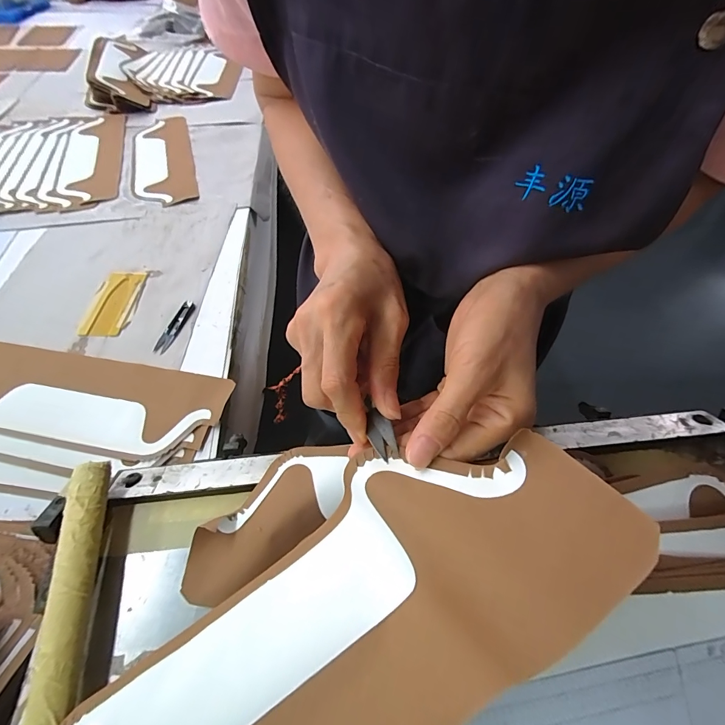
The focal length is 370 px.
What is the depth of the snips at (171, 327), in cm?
58.2
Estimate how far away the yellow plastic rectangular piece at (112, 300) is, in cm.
61.6
